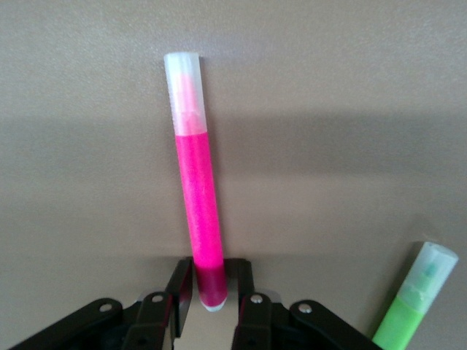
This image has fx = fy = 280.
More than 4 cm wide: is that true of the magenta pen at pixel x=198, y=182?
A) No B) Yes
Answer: A
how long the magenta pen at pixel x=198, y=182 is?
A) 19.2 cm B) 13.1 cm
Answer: B
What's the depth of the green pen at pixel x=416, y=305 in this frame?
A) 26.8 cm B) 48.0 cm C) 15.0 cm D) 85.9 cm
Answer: C
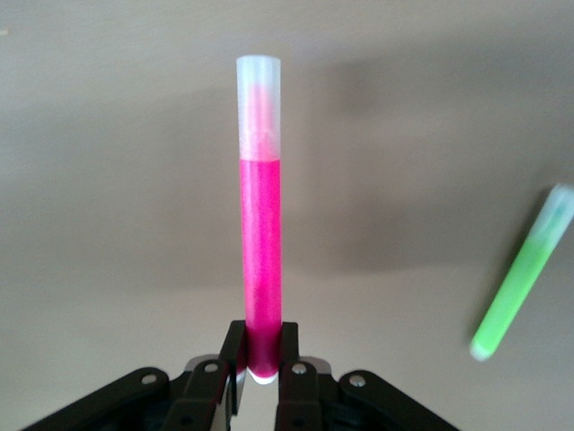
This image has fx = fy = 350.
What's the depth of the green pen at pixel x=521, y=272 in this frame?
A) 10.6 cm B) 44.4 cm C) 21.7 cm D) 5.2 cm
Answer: C
